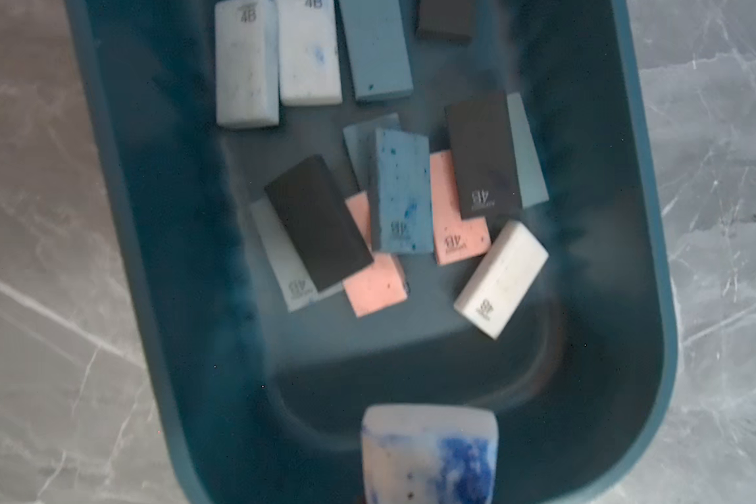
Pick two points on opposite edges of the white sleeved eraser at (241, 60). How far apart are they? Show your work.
True span ≈ 2.5 cm
Edge pixels: (215, 61), (278, 60)
Apparent span = √((278 − 215)² + (61 − 60)²) = 63 px
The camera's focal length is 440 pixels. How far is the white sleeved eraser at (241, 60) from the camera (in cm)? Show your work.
Depth = focal length × true span ÷ apparent span = 440 × 2.5 ÷ 63 = 17.5 cm
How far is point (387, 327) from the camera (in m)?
0.198
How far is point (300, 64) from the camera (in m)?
0.178
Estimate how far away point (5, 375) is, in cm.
18.0
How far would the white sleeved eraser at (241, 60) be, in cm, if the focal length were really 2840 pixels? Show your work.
Depth = focal length × true span ÷ apparent span = 2840 × 2.5 ÷ 63 = 112.7 cm
